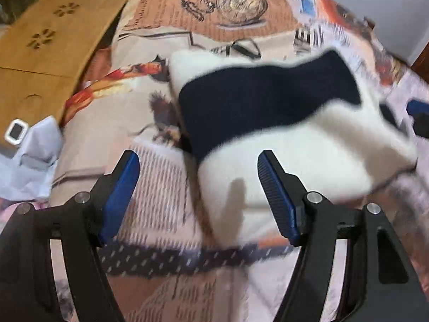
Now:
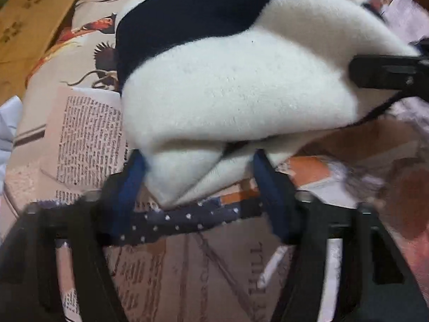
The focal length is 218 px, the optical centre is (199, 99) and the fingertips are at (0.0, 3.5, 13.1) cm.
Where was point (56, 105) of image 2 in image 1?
[116, 152]
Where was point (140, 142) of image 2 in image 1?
[218, 209]
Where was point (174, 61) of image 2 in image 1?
[248, 152]
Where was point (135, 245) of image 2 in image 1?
[190, 275]
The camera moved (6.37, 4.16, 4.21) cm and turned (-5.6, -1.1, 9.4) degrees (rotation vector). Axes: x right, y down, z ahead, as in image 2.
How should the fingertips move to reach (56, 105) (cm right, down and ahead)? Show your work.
Same point in image 1: (116, 152)
Lens distortion: too large to triangulate
Depth by eye ≈ 18.0 cm
Right of the camera ≈ -13.9 cm
Down from the camera ≈ 0.6 cm
From the fingertips = (right, down, depth) - fingertips = (-13.9, 0.6, 18.0) - (0.0, 3.5, 13.1) = (-13.9, -2.9, 4.9) cm
Is that point where the fingertips would close? no
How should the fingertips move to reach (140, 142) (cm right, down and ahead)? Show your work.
Same point in image 1: (218, 209)
Lens distortion: large, but it mostly cancels out here
Without the rotation = (218, 209) rotated by (5.6, 1.1, -9.4) degrees = (237, 179)
Shift in x = 237 - 140 = 97 px
Pixels from centre = 237 - 199 = 38 px
Depth = (focal length * move right - pixels from centre * move ahead) / shift = (218 * 6.37 - 38 * 4.21) / 97 = (1388.66 - 159.98) / 97 = 1228.68 / 97 = 12.7 cm
Right of the camera ≈ -3.6 cm
Down from the camera ≈ 2.6 cm
From the fingertips = (right, down, depth) - fingertips = (-3.6, 2.6, 12.7) - (0.0, 3.5, 13.1) = (-3.6, -0.9, -0.4) cm
Is that point where the fingertips would close? maybe
